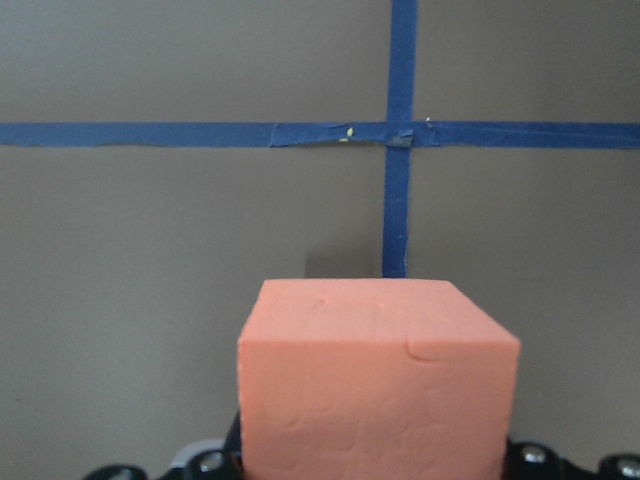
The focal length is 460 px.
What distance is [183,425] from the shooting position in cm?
19.3

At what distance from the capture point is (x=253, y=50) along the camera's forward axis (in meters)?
0.18

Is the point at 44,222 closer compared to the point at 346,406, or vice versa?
the point at 346,406

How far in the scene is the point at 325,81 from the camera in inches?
7.22

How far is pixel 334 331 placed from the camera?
4.24 inches

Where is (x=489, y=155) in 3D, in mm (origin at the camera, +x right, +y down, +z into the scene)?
(65, -34, 181)

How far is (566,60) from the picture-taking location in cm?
17.8

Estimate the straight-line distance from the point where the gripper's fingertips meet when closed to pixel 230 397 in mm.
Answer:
59

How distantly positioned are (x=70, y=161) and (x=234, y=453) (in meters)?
0.14

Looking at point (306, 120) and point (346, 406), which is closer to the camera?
point (346, 406)

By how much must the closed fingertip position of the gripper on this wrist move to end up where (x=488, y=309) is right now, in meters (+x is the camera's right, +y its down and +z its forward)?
(0.054, -0.031, 0.022)

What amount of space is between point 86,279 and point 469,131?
0.17 m

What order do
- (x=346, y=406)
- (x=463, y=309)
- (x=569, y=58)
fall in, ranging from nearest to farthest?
(x=346, y=406) < (x=463, y=309) < (x=569, y=58)

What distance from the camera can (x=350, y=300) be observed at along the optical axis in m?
0.13

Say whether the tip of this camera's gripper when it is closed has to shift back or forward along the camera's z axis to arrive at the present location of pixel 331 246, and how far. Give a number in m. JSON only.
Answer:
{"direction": "forward", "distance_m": 0.025}

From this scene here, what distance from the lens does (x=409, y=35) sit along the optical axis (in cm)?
18.1

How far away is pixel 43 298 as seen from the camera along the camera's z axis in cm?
19.4

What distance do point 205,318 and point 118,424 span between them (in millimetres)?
59

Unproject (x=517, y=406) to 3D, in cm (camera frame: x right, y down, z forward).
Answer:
(7.8, 6.5, 18.4)

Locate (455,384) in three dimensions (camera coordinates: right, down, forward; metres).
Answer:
(0.030, 0.032, 0.103)

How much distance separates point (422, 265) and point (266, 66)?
10.0 cm

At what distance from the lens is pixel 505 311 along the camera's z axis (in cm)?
18.3

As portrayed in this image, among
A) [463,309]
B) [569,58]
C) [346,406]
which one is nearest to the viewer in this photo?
[346,406]

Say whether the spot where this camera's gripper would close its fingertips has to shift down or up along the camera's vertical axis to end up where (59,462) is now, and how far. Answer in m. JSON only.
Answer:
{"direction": "down", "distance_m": 0.037}

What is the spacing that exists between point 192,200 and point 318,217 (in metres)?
0.05

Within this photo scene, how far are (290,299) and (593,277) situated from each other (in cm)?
12.5

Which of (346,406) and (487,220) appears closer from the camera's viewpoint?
(346,406)
